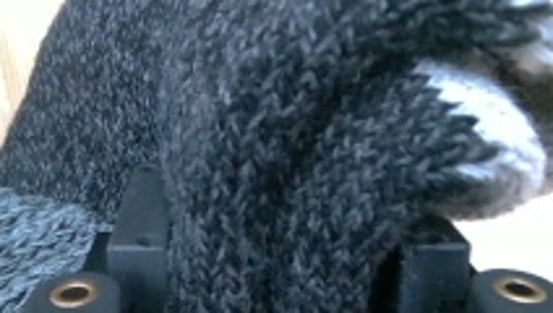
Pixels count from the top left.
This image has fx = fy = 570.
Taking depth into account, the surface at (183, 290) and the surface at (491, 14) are 4.8 cm apart.
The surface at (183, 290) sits 7.1 cm from the camera.
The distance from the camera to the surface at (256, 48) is 6.4 cm.
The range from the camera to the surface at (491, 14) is 6.5 cm.
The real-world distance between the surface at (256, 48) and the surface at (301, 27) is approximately 0.5 cm.
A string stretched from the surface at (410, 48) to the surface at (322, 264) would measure 2.7 cm.
